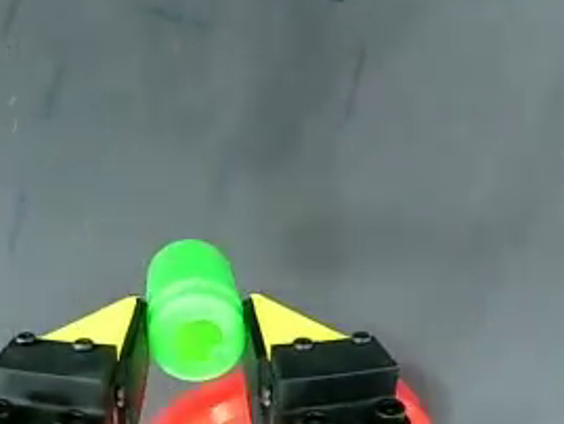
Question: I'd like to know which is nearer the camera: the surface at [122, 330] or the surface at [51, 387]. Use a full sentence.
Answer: Between the surface at [122, 330] and the surface at [51, 387], the one that comes first in depth is the surface at [51, 387].

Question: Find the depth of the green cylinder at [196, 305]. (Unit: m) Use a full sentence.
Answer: The estimated depth of the green cylinder at [196, 305] from the camera is 0.124 m.

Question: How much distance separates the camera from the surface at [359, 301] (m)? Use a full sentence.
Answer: The distance from the camera to the surface at [359, 301] is 0.215 m.

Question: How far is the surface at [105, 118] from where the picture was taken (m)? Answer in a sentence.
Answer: The camera's distance to the surface at [105, 118] comes out to 0.177 m.

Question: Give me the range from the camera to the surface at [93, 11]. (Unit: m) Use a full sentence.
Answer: The range from the camera to the surface at [93, 11] is 0.167 m.

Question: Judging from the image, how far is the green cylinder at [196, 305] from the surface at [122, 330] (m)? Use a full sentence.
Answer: Measured point to point, the green cylinder at [196, 305] and the surface at [122, 330] are 0.022 m apart.

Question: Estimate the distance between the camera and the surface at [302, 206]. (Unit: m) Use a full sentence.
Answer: From the viewpoint of this photo, the surface at [302, 206] is 0.201 m away.

